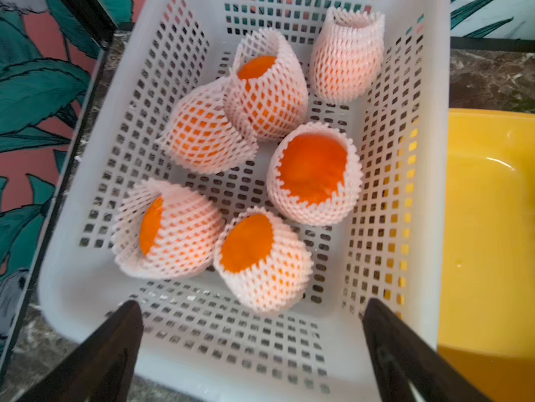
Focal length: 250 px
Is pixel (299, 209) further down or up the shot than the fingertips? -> Up.
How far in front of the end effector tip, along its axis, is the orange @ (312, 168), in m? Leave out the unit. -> 0.114
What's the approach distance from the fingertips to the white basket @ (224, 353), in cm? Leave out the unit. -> 3.9
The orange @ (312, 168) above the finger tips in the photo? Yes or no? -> Yes.
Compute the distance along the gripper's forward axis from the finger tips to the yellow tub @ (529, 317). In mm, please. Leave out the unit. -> 86
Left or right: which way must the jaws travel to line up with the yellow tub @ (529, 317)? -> right
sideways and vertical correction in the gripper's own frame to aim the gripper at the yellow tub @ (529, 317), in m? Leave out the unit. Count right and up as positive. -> (0.255, -0.130)
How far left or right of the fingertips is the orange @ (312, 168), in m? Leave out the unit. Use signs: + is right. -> 0.049
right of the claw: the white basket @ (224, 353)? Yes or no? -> No.
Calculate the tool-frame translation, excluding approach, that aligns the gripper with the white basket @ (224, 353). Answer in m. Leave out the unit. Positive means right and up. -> (-0.017, -0.095)
